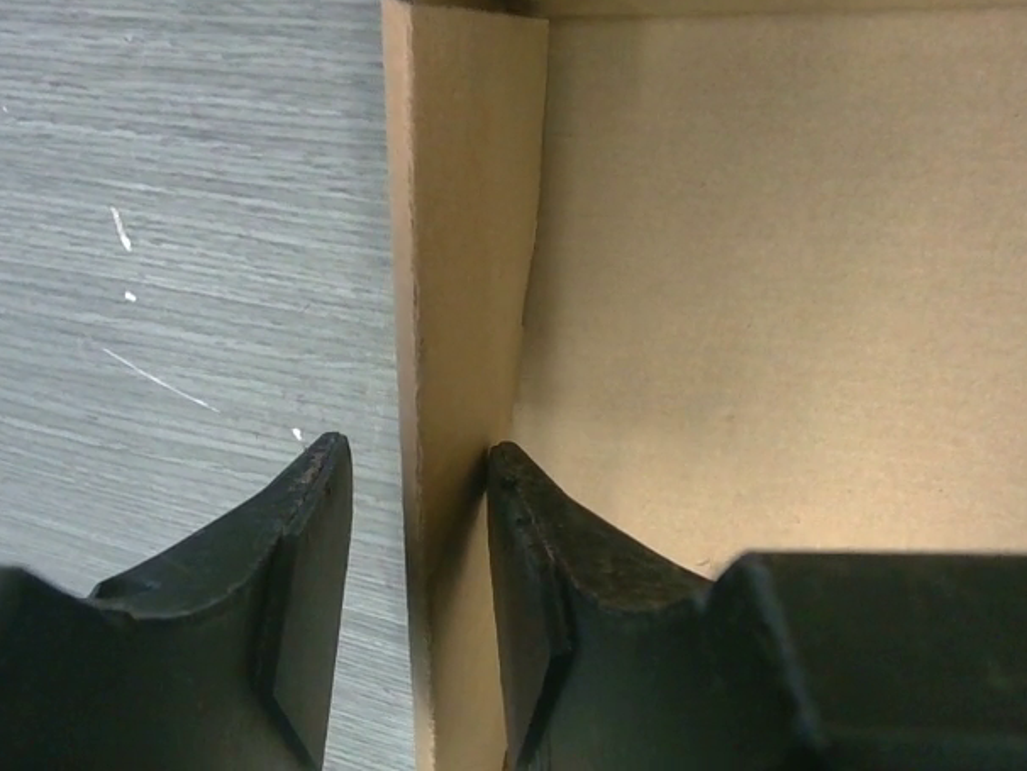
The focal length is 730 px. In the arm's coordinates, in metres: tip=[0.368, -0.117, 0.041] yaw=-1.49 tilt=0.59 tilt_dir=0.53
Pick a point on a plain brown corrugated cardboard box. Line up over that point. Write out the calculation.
Plain brown corrugated cardboard box: pixel (793, 156)
Where the gripper would land: (447, 407)
Error right in the image ≈ 0.066 m
Error up in the image ≈ 0.059 m
Image right, in the arm's axes = (cos(yaw), sin(yaw)) = (cos(-1.49), sin(-1.49)) = (0.081, -0.997)
Image up, in the arm's axes = (-sin(yaw), cos(yaw)) = (0.997, 0.081)
Move = error right × image right + error up × image up = 0.066 × (0.081, -0.997) + 0.059 × (0.997, 0.081) = (0.064, -0.061) m
New position = tip + move = (0.368, -0.117) + (0.064, -0.061) = (0.432, -0.178) m
Length of the move = √(0.064² + (-0.061)²) = 0.088 m
Lined up before moving (within 0.02 m)? 0.088 ≥ 0.02, so no
